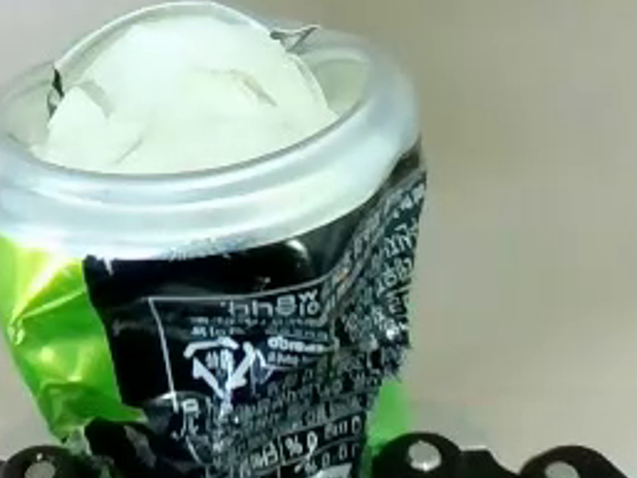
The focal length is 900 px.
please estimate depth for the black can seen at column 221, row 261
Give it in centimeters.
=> about 10.0 cm
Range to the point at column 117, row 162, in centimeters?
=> about 10.4 cm
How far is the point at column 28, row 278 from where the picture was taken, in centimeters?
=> about 10.1 cm
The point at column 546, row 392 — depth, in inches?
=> about 10.6 in
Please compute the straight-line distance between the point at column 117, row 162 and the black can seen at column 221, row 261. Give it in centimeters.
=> about 1.8 cm
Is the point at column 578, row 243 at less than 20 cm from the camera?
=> no
